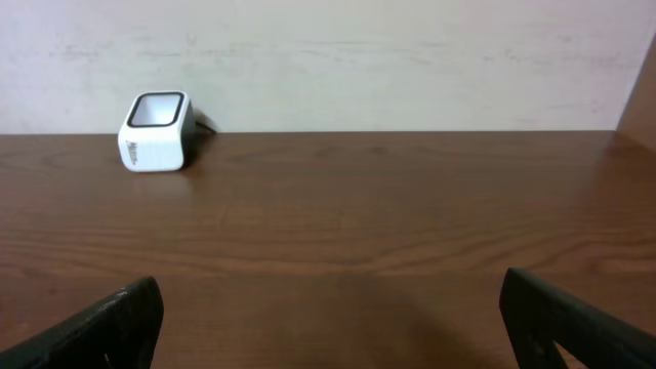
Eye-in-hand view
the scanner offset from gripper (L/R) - left 23.6 centimeters
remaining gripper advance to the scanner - 37.6 centimeters
